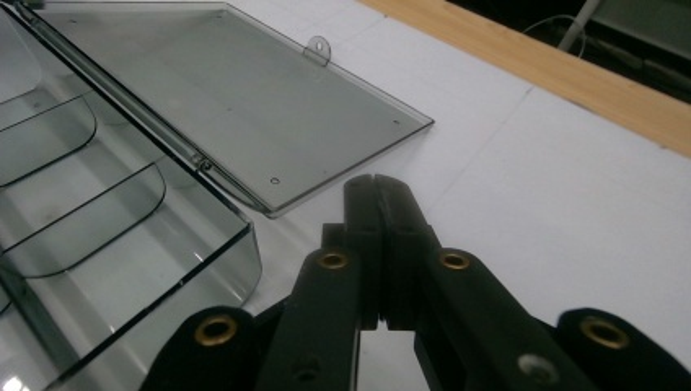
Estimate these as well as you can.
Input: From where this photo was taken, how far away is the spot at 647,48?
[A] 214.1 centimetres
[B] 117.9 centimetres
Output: [B]
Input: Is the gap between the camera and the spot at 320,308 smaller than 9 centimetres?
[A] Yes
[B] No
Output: [A]
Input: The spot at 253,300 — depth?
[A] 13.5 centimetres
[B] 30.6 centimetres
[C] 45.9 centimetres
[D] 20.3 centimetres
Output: [A]
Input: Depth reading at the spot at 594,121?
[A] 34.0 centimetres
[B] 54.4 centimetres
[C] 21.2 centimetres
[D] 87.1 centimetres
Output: [C]
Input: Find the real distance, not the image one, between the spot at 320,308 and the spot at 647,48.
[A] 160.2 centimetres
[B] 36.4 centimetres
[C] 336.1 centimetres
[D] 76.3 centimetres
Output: [A]
